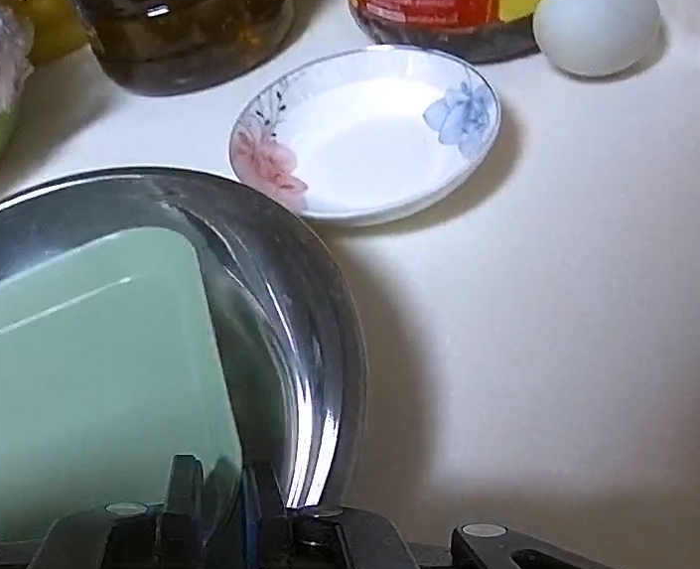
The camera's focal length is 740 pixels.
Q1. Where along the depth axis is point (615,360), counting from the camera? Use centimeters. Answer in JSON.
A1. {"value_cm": 21.1}

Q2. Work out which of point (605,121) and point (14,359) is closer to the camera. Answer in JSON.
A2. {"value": "point (14,359)"}

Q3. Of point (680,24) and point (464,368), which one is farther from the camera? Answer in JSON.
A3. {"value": "point (680,24)"}

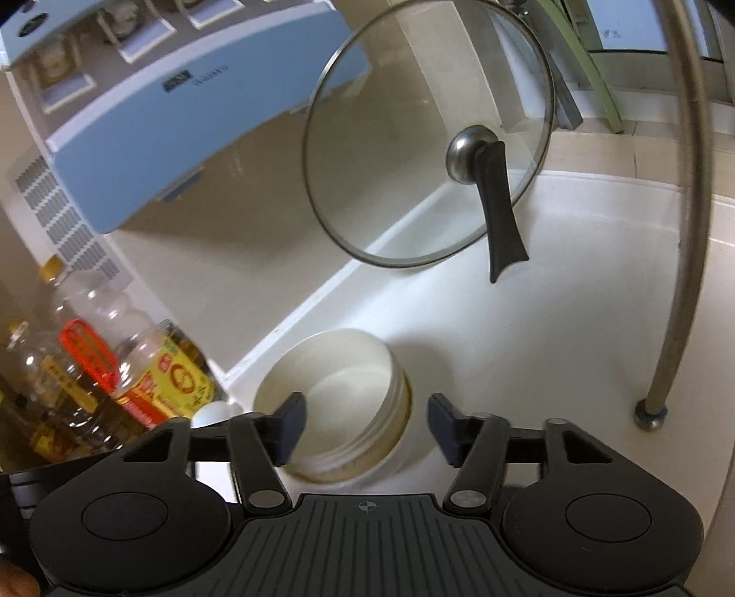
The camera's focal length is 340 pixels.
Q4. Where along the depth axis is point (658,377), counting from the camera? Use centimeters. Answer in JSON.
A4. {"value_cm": 16.3}

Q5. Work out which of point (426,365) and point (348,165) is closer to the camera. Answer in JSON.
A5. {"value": "point (426,365)"}

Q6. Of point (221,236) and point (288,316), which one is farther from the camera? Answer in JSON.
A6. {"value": "point (288,316)"}

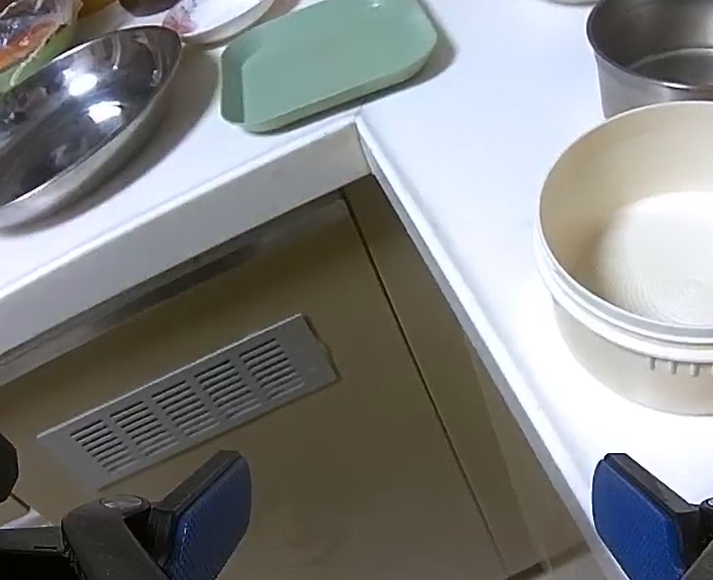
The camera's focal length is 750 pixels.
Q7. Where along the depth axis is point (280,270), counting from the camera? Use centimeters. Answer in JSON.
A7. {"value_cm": 50.3}

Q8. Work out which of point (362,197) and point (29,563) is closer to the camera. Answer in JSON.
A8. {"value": "point (29,563)"}

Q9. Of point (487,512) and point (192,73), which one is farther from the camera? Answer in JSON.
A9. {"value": "point (487,512)"}

